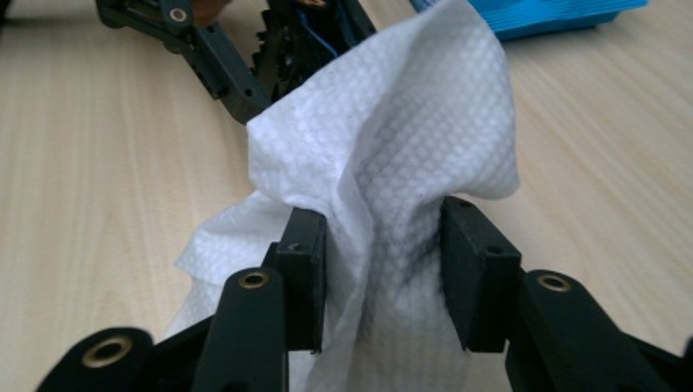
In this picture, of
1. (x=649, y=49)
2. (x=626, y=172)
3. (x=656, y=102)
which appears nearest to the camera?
(x=626, y=172)

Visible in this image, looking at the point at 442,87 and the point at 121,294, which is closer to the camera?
the point at 442,87

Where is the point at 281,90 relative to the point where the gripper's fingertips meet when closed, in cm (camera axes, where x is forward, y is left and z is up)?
(5.9, 4.0, 5.7)

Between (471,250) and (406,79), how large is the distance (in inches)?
1.93

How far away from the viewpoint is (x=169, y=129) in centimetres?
19.6

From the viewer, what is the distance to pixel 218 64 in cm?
13.7

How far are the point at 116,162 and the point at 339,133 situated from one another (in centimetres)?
15.1

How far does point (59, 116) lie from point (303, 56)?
15.5 cm

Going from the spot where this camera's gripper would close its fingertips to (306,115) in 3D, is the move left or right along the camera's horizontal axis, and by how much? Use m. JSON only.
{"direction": "left", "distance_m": 0.019}

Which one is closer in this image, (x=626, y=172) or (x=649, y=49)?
(x=626, y=172)

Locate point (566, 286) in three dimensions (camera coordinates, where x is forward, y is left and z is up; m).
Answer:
(0.066, -0.041, -0.017)

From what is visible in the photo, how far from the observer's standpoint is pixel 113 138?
0.195 meters

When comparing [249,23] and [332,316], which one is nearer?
[332,316]

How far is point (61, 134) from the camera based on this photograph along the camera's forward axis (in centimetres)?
19.8

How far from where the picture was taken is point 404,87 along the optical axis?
9.7 centimetres

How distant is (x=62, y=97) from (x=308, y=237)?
0.226m

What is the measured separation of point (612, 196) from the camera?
16.1cm

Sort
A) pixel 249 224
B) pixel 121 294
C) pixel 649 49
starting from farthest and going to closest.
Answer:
1. pixel 649 49
2. pixel 121 294
3. pixel 249 224

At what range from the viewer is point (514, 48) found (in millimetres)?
219

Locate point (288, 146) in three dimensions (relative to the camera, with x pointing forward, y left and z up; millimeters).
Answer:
(95, 15, 13)

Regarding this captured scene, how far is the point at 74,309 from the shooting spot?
0.144 meters

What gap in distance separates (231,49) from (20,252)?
133mm

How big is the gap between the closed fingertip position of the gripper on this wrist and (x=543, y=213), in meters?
0.092

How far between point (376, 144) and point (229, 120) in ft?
0.426

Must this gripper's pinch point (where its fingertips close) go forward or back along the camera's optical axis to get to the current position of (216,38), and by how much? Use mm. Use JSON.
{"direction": "forward", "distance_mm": 23}

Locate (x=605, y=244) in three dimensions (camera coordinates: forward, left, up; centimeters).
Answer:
(14.9, -10.9, -2.0)

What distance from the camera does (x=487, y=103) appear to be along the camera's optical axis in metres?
0.101
